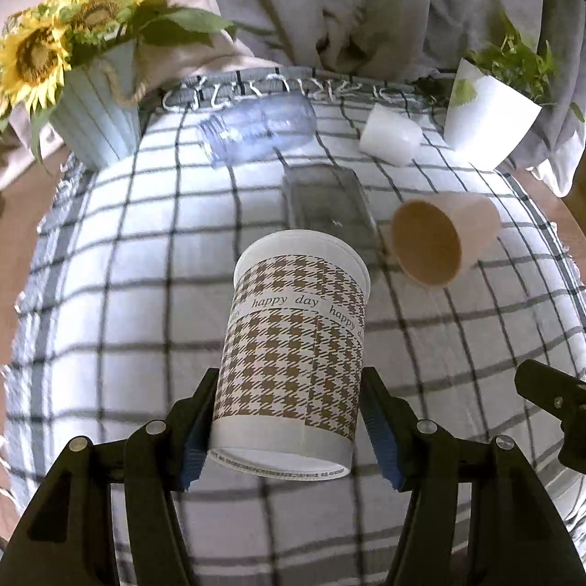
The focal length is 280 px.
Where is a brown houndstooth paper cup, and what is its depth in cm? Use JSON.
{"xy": [287, 396], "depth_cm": 8.1}
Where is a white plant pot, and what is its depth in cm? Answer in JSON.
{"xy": [485, 128], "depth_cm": 27.2}
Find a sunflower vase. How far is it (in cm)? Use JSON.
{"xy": [96, 128], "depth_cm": 22.8}
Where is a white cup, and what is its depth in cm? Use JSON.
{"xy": [391, 137], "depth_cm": 26.3}
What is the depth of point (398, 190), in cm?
28.1
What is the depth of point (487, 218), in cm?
19.7
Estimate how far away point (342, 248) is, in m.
0.110
